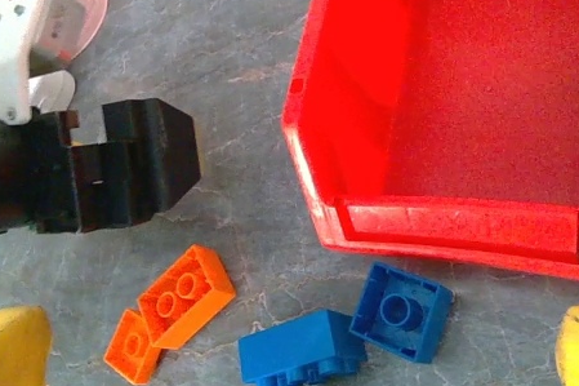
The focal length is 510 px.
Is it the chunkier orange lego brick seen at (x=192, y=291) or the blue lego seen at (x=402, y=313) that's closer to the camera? the blue lego
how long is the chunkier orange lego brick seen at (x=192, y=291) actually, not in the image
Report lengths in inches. about 2.1 inches
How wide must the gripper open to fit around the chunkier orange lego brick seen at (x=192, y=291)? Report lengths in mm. about 37 millimetres
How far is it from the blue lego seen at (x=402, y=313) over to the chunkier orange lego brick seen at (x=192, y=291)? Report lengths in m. about 0.116 metres
